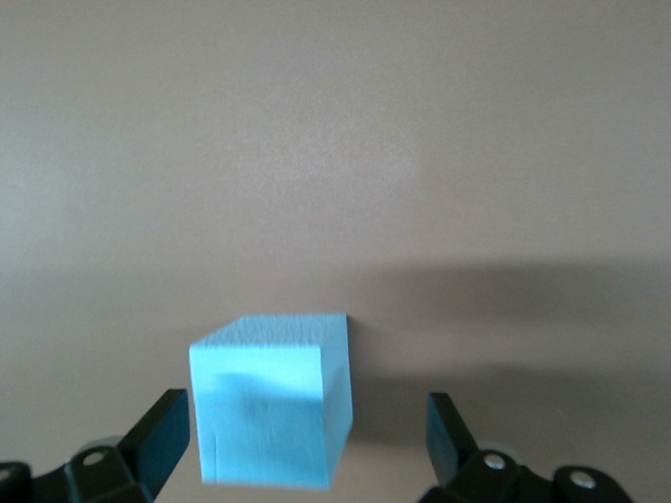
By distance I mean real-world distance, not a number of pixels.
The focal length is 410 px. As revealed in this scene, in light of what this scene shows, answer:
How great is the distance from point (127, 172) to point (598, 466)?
0.300 metres

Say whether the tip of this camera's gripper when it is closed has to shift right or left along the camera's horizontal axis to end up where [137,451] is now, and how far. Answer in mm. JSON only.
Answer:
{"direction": "left", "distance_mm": 45}

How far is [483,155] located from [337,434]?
150 mm

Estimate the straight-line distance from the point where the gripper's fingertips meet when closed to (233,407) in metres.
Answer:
0.032

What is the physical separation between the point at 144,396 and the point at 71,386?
0.051 m

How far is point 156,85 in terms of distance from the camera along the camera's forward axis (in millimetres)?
230

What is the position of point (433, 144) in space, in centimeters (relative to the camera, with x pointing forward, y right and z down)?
(20.5, 4.8, -5.5)

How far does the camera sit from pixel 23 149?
249mm

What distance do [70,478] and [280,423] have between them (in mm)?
75

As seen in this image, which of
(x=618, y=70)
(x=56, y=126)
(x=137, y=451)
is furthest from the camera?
(x=56, y=126)

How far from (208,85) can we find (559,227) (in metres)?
0.199

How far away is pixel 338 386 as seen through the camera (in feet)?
0.609

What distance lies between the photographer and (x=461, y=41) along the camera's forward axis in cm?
19.9

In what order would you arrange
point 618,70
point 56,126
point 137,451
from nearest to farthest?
point 137,451 < point 618,70 < point 56,126

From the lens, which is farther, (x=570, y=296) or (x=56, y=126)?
(x=56, y=126)

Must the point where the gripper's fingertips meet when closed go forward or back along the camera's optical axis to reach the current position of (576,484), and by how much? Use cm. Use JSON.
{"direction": "back", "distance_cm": 7.0}

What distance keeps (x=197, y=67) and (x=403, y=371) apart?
0.202 metres

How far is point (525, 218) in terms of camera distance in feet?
0.653

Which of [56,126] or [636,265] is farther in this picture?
[56,126]

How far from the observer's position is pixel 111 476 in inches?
3.92

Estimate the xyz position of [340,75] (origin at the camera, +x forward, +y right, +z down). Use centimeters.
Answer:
(21.1, 0.1, -9.2)

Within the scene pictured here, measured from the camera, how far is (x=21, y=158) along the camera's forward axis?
250 millimetres

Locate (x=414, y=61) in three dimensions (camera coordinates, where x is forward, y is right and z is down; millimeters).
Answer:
(203, 39, -97)

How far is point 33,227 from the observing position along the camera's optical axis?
252 mm

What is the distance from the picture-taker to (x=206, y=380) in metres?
0.165

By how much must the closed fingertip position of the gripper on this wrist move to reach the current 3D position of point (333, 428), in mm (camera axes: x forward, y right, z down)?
(11, 9, 16)

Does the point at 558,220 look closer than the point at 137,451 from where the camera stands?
No
